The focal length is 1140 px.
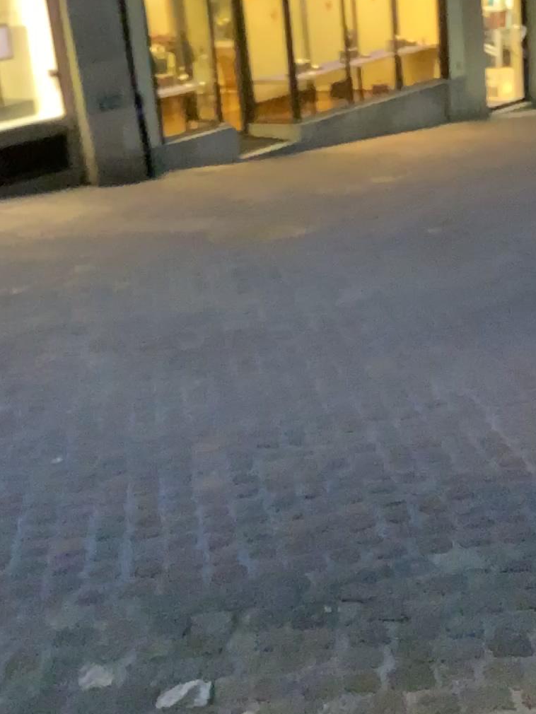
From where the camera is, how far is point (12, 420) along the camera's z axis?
4.29 meters

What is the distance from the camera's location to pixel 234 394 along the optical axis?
4.34m

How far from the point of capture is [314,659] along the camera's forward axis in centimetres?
256

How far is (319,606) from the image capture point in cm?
280

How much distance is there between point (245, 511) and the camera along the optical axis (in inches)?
133

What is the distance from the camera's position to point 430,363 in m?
4.53

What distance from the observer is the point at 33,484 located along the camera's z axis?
3.70 metres

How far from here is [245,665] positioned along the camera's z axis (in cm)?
258
